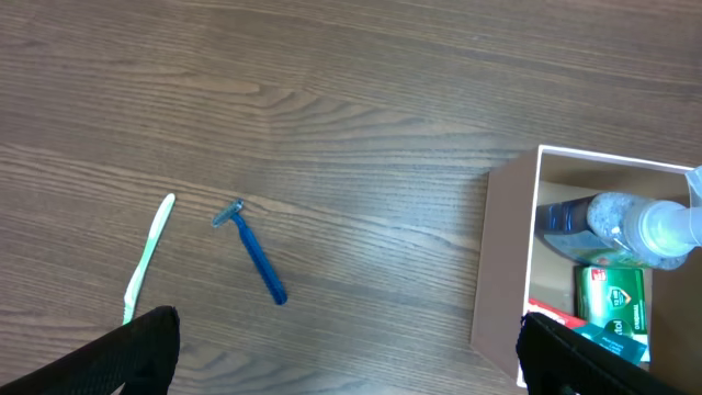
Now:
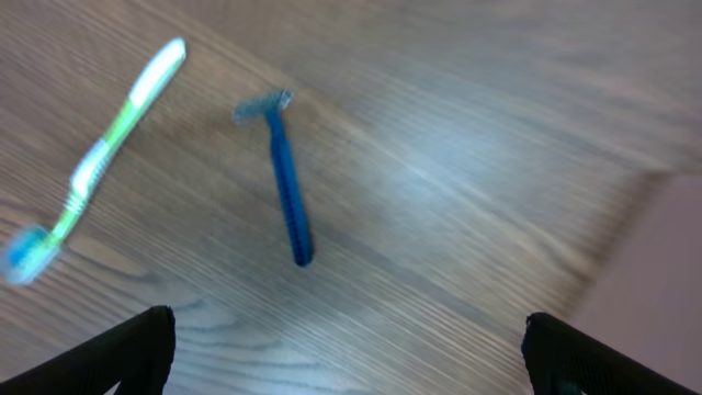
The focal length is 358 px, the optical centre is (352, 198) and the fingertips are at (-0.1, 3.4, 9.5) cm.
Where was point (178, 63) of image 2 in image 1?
[170, 207]
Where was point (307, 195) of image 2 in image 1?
[272, 258]
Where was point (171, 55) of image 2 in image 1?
[167, 205]
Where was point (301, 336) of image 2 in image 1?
[297, 355]
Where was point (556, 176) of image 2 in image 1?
[425, 191]
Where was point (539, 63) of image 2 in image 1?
[386, 130]
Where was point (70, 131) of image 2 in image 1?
[117, 269]
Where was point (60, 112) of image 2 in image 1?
[108, 259]
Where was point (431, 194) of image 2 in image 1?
[350, 230]
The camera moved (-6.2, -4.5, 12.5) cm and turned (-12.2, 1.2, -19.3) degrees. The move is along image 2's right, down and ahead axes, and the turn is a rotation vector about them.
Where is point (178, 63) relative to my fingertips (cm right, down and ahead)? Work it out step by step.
Match in image 1: (170, 207)
Lens distortion: small
Corrected for the turn = (170, 207) rotated by (12.2, -1.2, 19.3) degrees = (174, 65)
Disparity in x = 174 − 178 = -4 px, too small to triangulate
Depth ≈ 23.2 cm
Right of the camera ≈ -11.4 cm
Down from the camera ≈ -8.9 cm
From the fingertips = (right, down, depth) − fingertips = (-11.4, -8.9, 23.2) − (-0.1, 3.4, 9.5) = (-11.3, -12.3, 13.7) cm
Between the fingers? no
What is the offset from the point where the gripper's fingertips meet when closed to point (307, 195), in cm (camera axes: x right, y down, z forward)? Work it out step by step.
Match in image 1: (272, 258)
Lens distortion: small
Corrected for the turn = (272, 258) rotated by (12.2, -1.2, 19.3) degrees = (262, 152)
Disparity in x = 262 − 307 = -45 px
Pixels from centre = 262 − 352 = -90 px
Depth = (focal length × move right − pixels from centre × move ahead) ÷ disparity = (358 × (-6.2) − (-90) × 12.5) ÷ (-45) = (-2219.6 − (-1125)) ÷ (-45) = -1094.6 ÷ (-45) = 24.3 cm
Right of the camera = (x − centre x) × depth ÷ focal length = (307 − 352) × 24.3 ÷ 358 = -3.1 cm
Down from the camera = (y − centre y) × depth ÷ focal length = (195 − 198) × 24.3 ÷ 358 = -0.2 cm
From the fingertips = (right, down, depth) − fingertips = (-3.1, -0.2, 24.3) − (-0.1, 3.4, 9.5) = (-3.0, -3.6, 14.8) cm
Between the fingers? no
